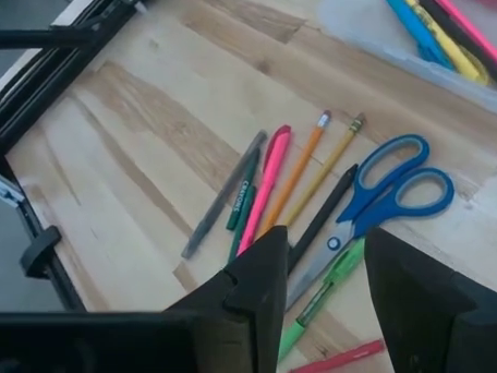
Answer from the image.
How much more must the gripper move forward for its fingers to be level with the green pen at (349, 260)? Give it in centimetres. Approx. 15.2 cm.
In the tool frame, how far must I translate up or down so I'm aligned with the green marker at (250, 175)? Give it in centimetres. Move 6.6 cm down.
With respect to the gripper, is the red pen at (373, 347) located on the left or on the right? For the red pen at (373, 347), it's right.
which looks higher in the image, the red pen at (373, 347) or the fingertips In the image, the fingertips appear higher than the red pen at (373, 347).
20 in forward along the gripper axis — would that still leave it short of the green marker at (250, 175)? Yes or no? No.
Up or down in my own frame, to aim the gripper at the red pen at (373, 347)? In the gripper's frame, pointing straight at the red pen at (373, 347) requires the gripper to move down.
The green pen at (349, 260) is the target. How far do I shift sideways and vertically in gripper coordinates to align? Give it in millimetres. Move the gripper 36 mm to the right and 108 mm down.
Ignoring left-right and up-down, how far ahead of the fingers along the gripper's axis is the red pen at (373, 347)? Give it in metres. About 0.106 m, forward only.
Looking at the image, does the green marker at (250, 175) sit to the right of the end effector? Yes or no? No.
